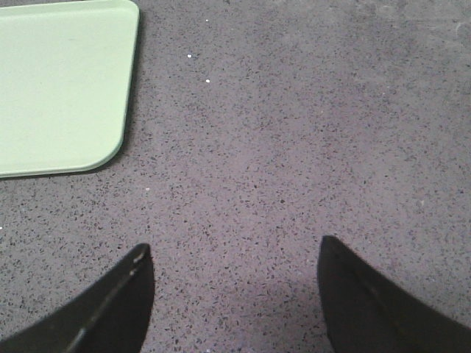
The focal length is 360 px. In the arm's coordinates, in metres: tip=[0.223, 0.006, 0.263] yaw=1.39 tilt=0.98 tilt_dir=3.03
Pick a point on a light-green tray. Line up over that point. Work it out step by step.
Light-green tray: at (68, 51)
Where the gripper would land: (266, 352)
Gap right in the picture ~ -0.212 m
Gap up in the picture ~ 0.321 m
Picture right, in the arm's axes = (cos(yaw), sin(yaw)) = (cos(1.39), sin(1.39)) = (0.180, 0.984)
Picture up, in the arm's axes = (-sin(yaw), cos(yaw)) = (-0.984, 0.180)
Move = gap right * picture right + gap up * picture up = -0.212 * (0.180, 0.984) + 0.321 * (-0.984, 0.180) = (-0.354, -0.151) m
New position = tip + move = (0.223, 0.006) + (-0.354, -0.151) = (-0.131, -0.145) m
Length of the move = sqrt((-0.354)**2 + (-0.151)**2) = 0.385 m
Lined up already (within 0.02 m)? 0.385 >= 0.02, so no
